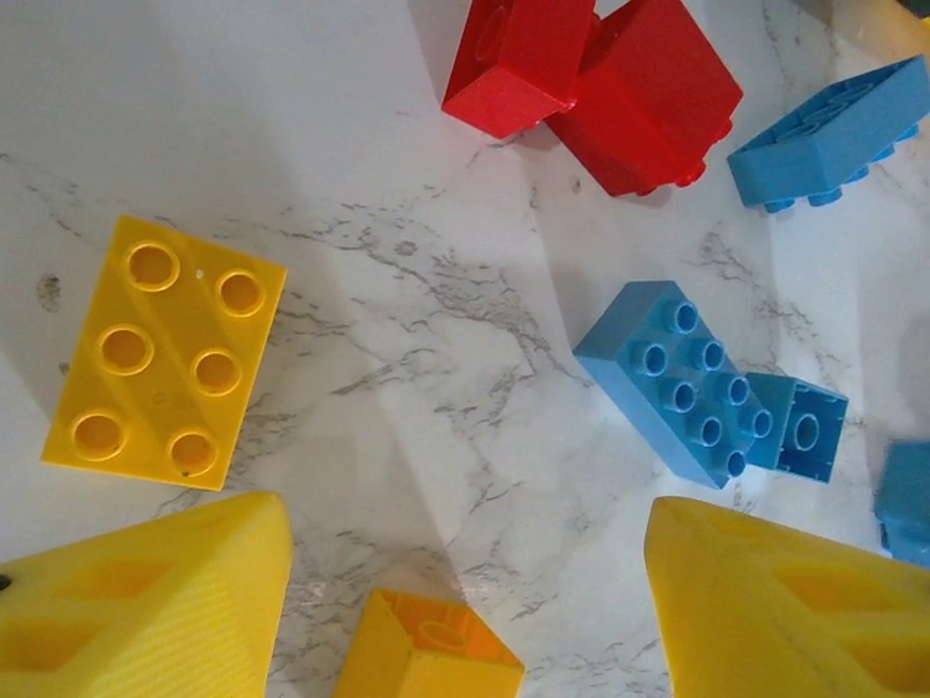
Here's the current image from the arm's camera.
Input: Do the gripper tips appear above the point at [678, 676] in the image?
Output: Yes.
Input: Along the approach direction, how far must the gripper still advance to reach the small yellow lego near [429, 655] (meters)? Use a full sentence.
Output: The gripper's remaining advance to be level with the small yellow lego near [429, 655] is 0.007 meters.
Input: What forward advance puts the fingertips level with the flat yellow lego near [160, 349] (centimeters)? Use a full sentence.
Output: Only counting the approach direction, the flat yellow lego near [160, 349] is forward of the fingertip plane by 2.3 centimeters.
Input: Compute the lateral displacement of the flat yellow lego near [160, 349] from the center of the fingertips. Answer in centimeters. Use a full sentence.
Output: With respect to the gripper tips, the lateral displacement of the flat yellow lego near [160, 349] is 5.9 centimeters left.
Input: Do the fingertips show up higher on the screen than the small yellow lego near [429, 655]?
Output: Yes.
